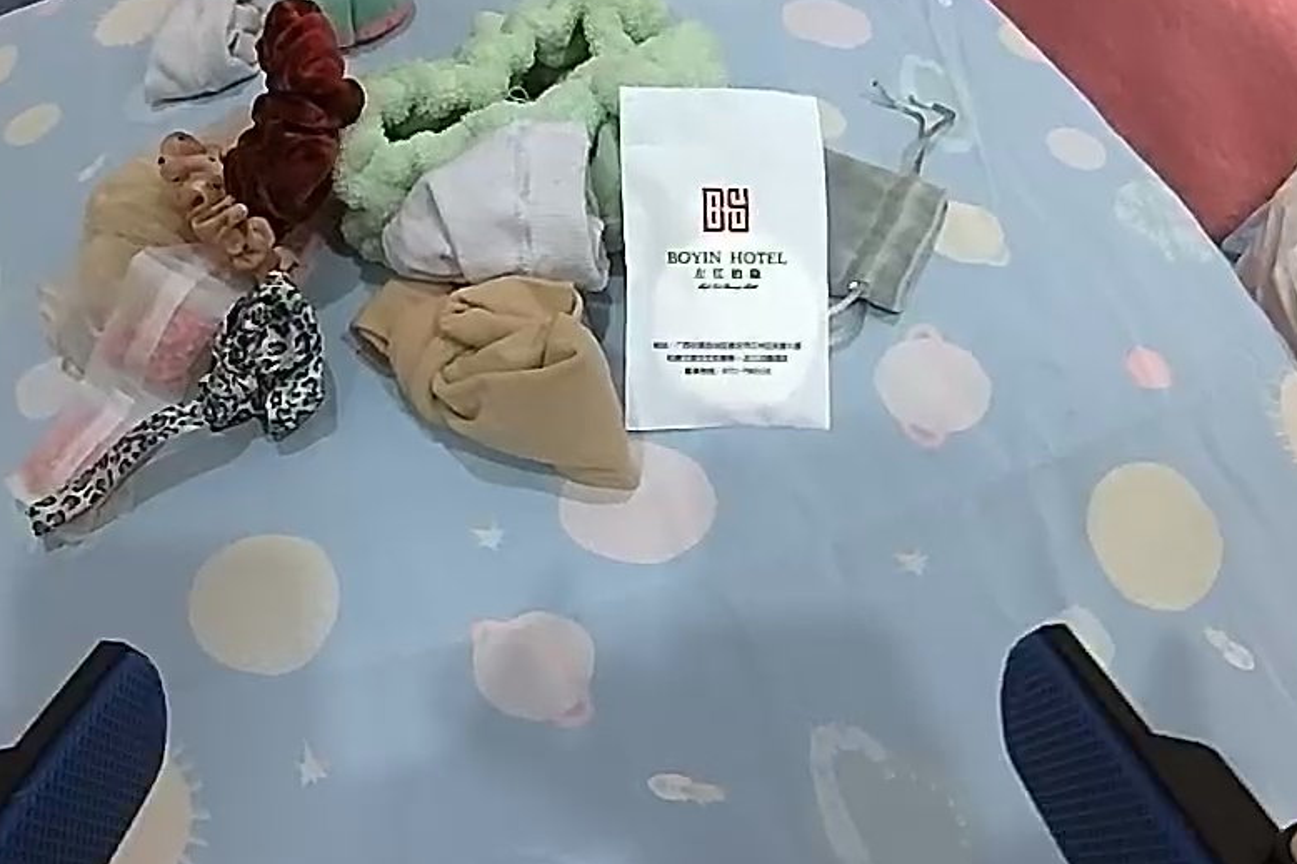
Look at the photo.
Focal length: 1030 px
- What's the real length of the white paper packet, longest dimension?
- 11.1 cm.
- The white paper packet: how wide?
- 6.5 cm.
- The white paper packet is how far from the camera?
- 33.3 cm.
